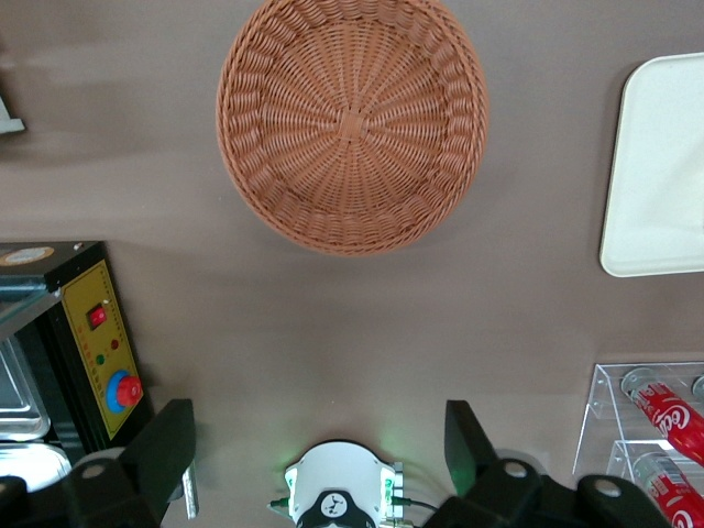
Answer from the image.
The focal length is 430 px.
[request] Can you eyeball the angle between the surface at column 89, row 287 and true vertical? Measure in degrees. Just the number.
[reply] 2
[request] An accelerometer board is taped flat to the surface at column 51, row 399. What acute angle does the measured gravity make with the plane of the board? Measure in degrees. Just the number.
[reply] 73
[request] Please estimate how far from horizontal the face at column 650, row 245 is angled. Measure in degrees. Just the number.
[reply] 1
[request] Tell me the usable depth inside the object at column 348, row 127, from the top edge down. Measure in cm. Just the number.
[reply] 4.6
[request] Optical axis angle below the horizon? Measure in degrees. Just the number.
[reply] 67
